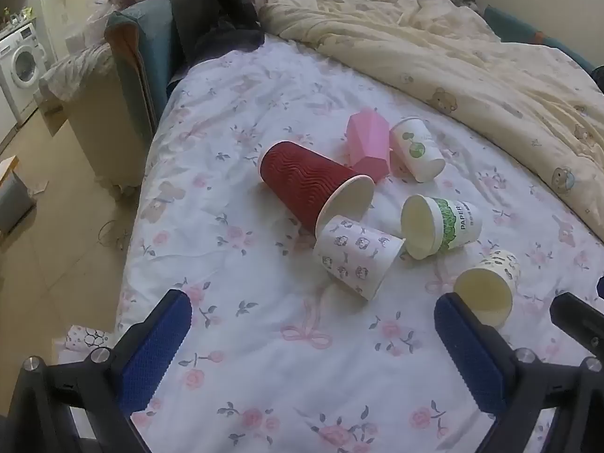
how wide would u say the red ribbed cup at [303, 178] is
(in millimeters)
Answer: It measures about 66 mm.
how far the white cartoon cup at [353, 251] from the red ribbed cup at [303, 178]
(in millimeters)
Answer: It comes to 94 mm.
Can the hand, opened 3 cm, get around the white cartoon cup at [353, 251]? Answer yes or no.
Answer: No
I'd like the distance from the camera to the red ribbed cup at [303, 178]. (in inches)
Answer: I'd estimate 11.7 in.
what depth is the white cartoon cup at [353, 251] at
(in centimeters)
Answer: Depth: 25.2 cm.
